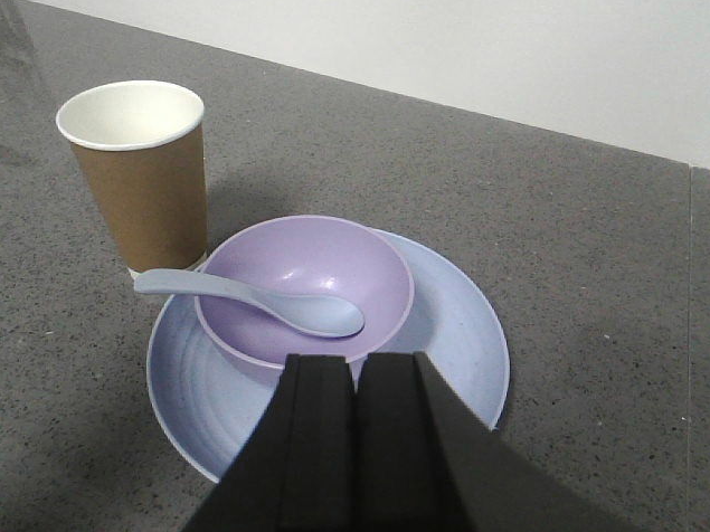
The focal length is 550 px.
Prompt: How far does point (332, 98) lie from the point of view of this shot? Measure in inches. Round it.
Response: 27 in

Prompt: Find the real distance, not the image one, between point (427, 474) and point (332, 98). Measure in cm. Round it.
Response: 64 cm

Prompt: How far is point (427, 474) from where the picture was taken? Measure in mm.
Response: 84 mm

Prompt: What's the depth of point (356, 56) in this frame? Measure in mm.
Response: 689 mm

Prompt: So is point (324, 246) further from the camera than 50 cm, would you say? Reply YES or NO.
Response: NO

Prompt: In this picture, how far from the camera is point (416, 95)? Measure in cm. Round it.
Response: 69 cm

